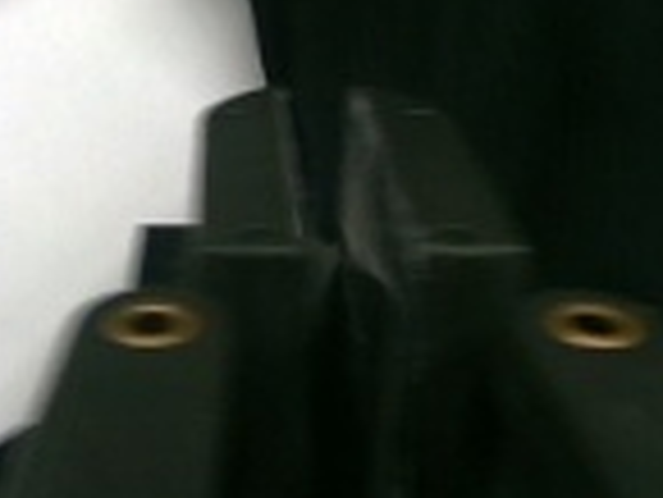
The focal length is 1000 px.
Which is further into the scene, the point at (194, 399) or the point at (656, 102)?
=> point at (656, 102)
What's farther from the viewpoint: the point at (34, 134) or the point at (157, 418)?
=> point at (34, 134)
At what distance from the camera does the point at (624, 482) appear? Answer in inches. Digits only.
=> 2.5
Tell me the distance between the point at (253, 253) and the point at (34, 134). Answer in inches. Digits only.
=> 3.4
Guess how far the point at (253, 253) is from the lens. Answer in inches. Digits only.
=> 3.2
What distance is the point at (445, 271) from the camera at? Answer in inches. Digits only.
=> 3.3
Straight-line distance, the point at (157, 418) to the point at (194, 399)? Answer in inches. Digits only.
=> 0.1
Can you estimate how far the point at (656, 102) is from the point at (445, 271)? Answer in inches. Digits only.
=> 3.3
